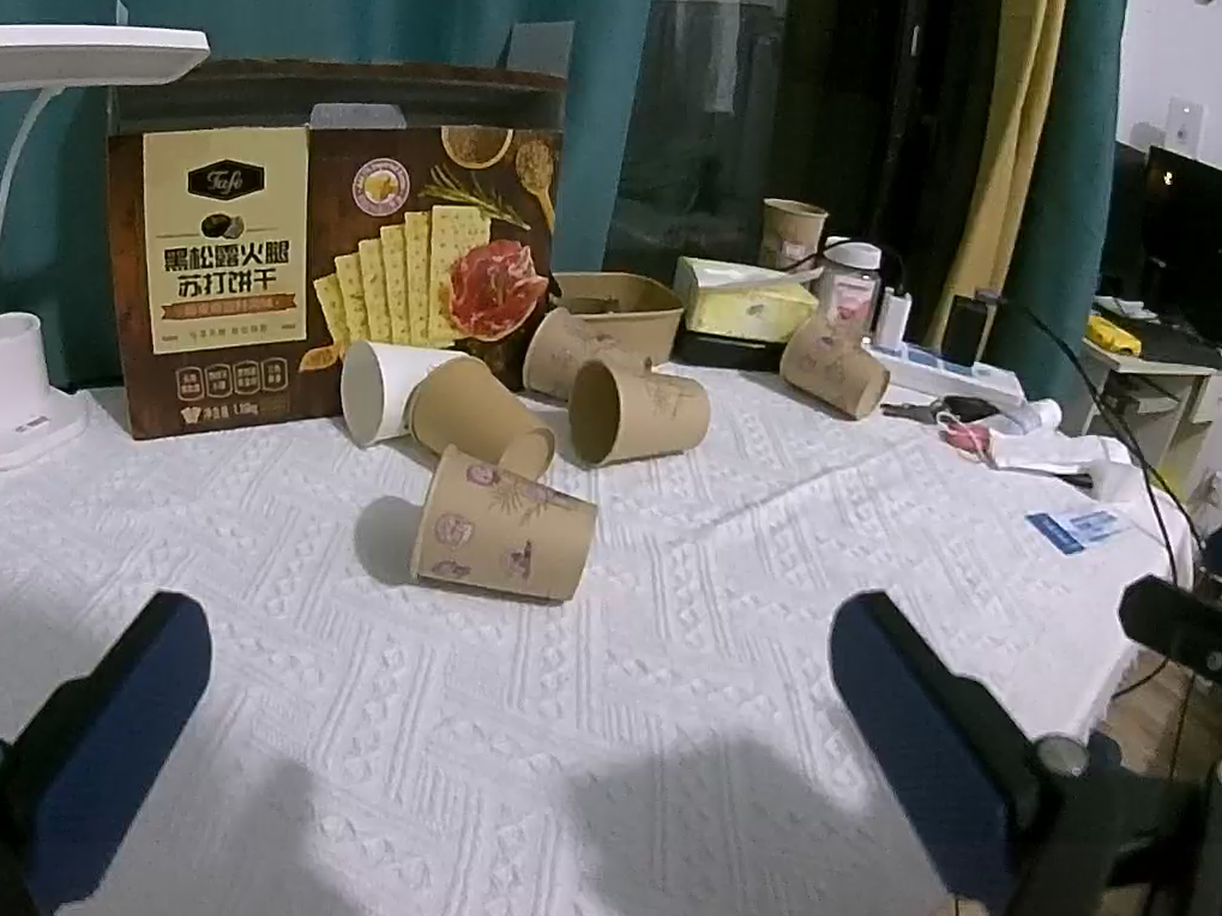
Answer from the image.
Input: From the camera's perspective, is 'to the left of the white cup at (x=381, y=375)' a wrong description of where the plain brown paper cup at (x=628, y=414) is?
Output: yes
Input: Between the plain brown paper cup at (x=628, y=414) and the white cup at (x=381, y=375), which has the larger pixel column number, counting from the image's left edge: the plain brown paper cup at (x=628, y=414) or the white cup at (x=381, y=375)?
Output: the plain brown paper cup
